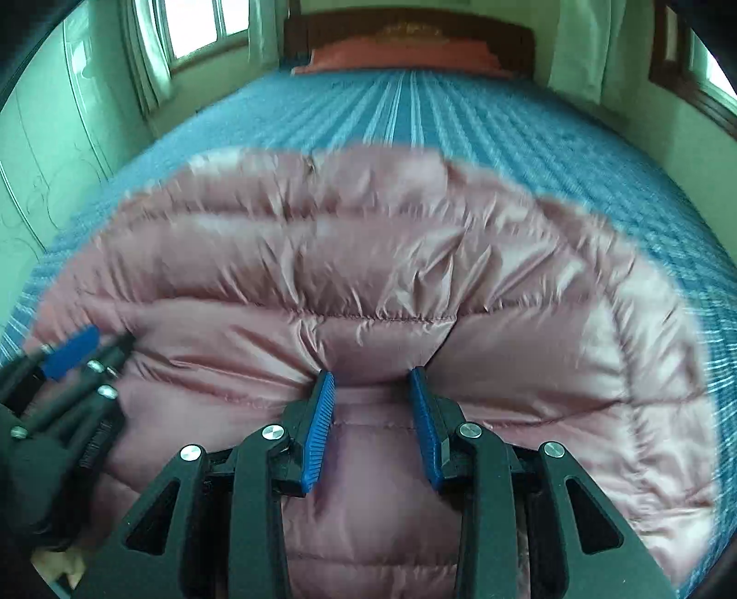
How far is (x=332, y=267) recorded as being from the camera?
119 mm

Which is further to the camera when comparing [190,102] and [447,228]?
[190,102]

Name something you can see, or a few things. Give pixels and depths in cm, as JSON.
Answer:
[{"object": "bed cover", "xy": [414, 106], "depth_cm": 47.5}]

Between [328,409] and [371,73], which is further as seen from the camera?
[371,73]

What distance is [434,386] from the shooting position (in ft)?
0.37

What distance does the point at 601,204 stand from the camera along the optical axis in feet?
0.88

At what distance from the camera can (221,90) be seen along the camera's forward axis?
1343mm

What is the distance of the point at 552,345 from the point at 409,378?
64 mm

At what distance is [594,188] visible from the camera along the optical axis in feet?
0.97

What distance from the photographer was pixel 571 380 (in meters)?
0.10

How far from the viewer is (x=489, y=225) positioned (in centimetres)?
13.3

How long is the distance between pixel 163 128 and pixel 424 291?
268.5 cm

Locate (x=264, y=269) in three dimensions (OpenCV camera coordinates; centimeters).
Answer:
(-4.8, -1.7, 11.9)

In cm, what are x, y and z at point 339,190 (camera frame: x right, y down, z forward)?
(-1.7, -6.2, 13.9)

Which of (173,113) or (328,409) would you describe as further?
(173,113)

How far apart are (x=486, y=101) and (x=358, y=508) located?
2.651 ft

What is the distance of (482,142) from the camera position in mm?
357

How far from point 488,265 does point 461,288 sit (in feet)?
0.06
